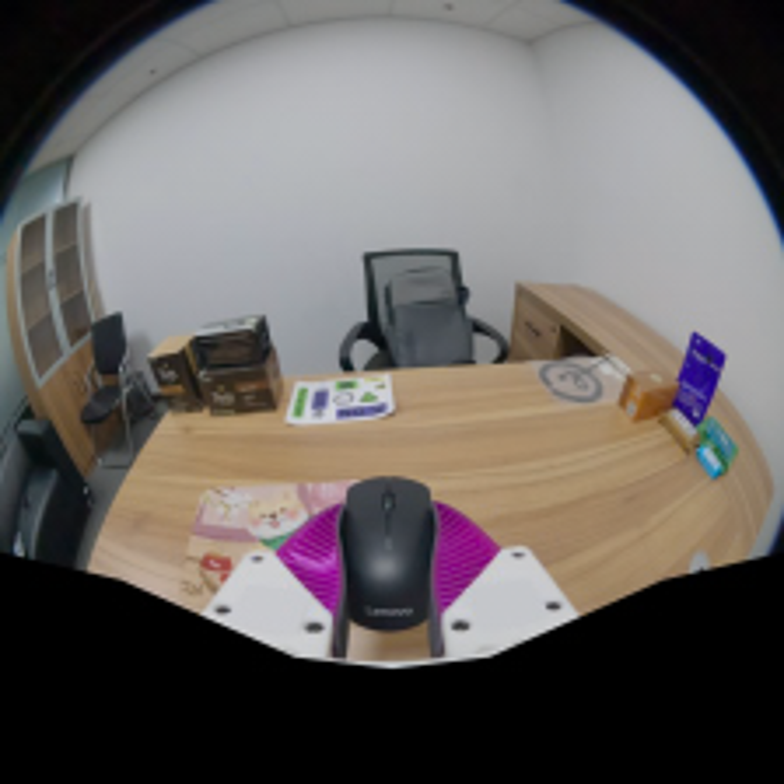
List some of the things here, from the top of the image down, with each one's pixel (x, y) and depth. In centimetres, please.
- black chair: [379, 267], 123.8 cm
- wooden cabinet: [540, 330], 115.6 cm
- brown cardboard box: [173, 365], 48.8 cm
- brown cardboard box: [257, 386], 52.3 cm
- sticker sheet: [341, 400], 57.8 cm
- pink cartoon mouse pad: [232, 523], 34.5 cm

